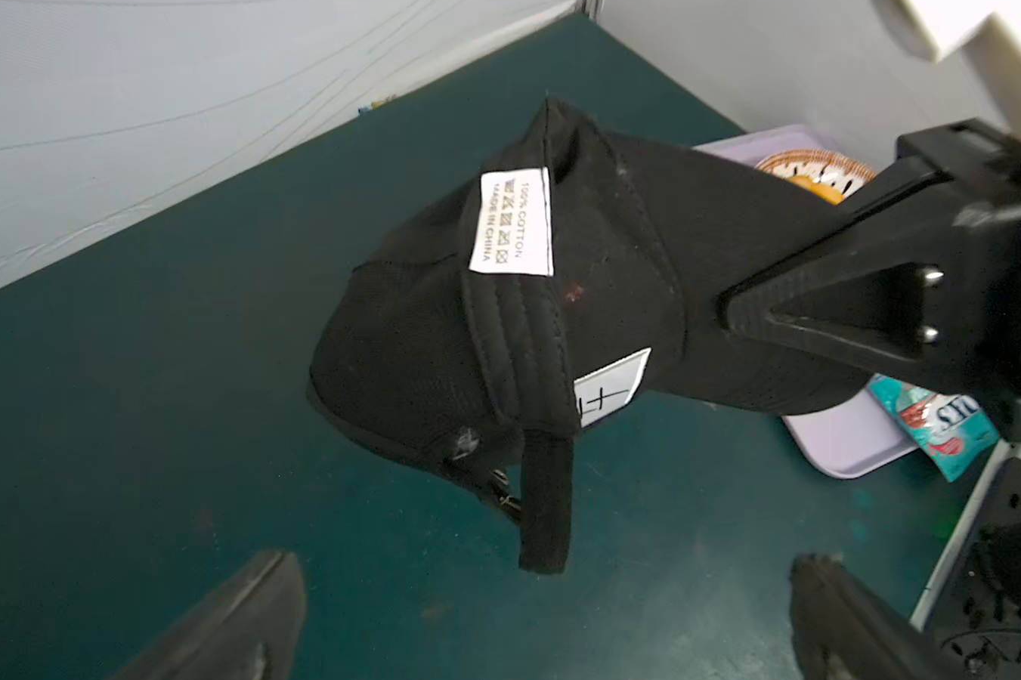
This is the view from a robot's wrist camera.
**Question:** Set the gripper width for the white care label at 510,218: how wide is it?
A) 0.021 m
B) 0.044 m
C) 0.091 m
**Answer:** A) 0.021 m

**Question:** Range to the white care label at 510,218?
A) 0.067 m
B) 0.098 m
C) 0.144 m
D) 0.211 m
**Answer:** C) 0.144 m

**Question:** Okay, and how long is the white care label at 510,218?
A) 0.014 m
B) 0.006 m
C) 0.030 m
D) 0.003 m
**Answer:** C) 0.030 m

